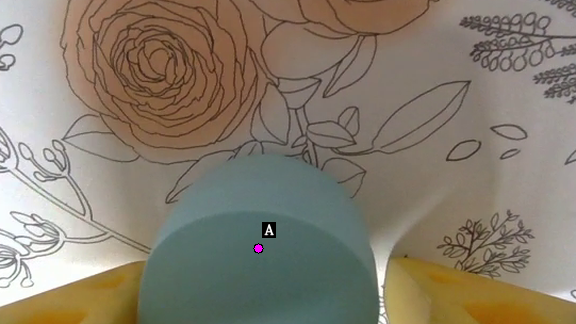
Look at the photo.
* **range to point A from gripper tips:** 1 inch
